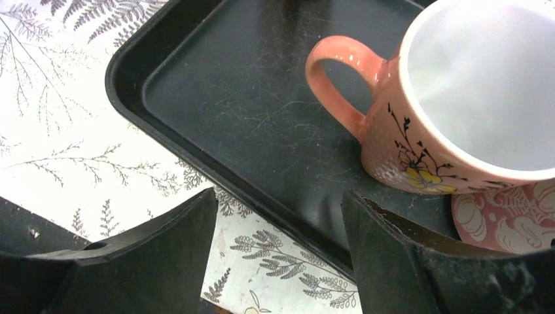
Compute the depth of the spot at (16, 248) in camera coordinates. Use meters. 0.185 meters
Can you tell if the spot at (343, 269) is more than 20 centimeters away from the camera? No
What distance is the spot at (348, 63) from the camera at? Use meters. 0.133 meters
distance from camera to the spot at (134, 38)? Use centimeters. 20.1 centimeters
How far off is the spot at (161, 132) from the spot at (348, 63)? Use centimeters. 13.3 centimeters
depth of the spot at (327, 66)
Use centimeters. 22.5 centimeters
